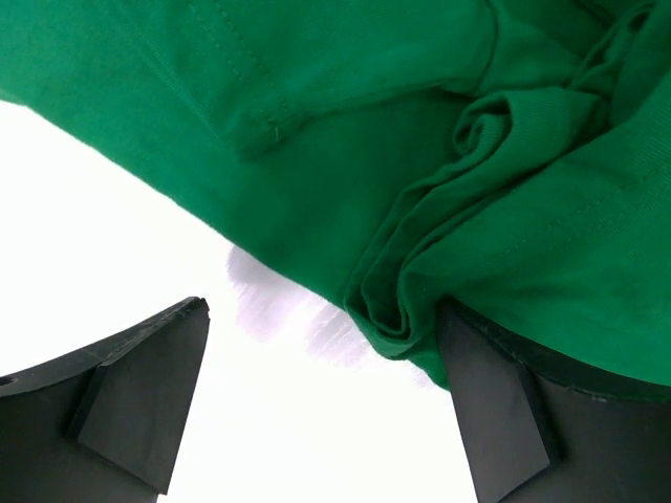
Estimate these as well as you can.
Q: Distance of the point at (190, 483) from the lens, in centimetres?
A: 22.3 centimetres
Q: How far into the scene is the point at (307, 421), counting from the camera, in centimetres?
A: 18.9 centimetres
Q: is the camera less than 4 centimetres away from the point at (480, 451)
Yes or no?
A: no
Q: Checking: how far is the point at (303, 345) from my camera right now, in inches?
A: 6.8 inches
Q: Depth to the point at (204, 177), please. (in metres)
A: 0.125 metres
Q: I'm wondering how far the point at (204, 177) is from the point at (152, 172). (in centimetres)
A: 1.6 centimetres
